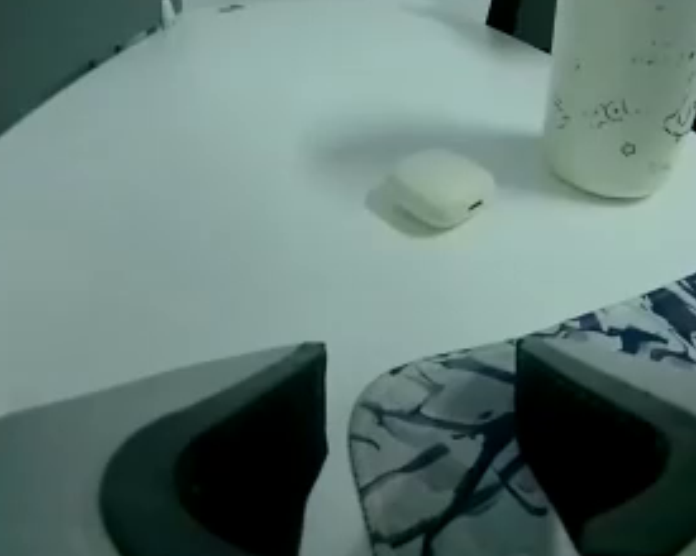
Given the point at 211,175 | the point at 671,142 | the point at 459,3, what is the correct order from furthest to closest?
the point at 459,3, the point at 211,175, the point at 671,142

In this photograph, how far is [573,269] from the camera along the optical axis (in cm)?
14.2

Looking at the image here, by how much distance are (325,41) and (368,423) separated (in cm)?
44.9

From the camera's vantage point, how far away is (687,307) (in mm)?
119

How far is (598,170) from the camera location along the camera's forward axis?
0.517 ft

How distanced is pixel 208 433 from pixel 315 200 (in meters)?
0.141

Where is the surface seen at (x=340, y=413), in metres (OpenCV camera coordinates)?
(-0.003, 0.040, 0.118)

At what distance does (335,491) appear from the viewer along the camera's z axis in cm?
10.3

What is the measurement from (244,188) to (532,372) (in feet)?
0.549

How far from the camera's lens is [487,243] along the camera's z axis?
15.7cm

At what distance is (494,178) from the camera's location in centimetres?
19.0

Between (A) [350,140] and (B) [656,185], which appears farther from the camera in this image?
(A) [350,140]

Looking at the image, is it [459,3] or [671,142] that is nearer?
[671,142]

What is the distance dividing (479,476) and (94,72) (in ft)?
1.831

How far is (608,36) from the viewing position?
11.3cm

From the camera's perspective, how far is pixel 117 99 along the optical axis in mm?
320

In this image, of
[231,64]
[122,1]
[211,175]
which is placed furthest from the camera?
[122,1]

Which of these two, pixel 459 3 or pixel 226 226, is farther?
pixel 459 3

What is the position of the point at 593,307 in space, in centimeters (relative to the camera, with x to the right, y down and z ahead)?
(9.0, 1.5, 12.9)

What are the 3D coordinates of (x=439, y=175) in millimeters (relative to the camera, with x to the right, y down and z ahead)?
(41, -46, 166)

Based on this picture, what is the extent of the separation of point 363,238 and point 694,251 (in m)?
0.156

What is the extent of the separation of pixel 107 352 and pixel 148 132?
0.632 feet

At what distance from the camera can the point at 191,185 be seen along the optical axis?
8.16 inches
